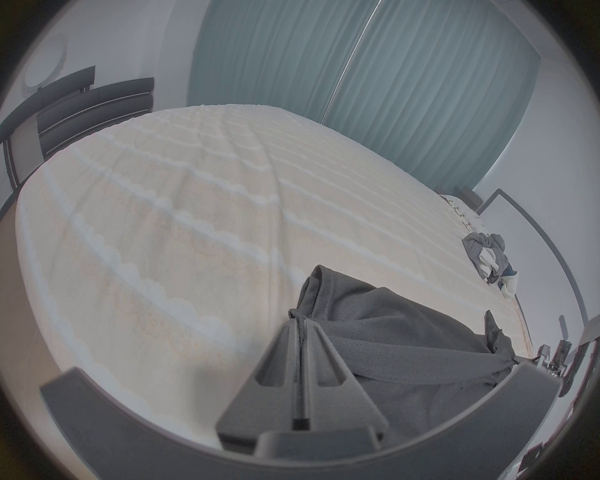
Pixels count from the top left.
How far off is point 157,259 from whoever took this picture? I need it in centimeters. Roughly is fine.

about 11 centimeters

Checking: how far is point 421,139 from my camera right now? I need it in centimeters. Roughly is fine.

about 110 centimeters

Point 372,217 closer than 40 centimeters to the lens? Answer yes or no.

yes

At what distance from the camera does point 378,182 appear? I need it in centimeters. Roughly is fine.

about 47 centimeters

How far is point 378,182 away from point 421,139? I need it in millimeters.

about 1285 millimeters

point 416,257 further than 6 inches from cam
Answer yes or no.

yes

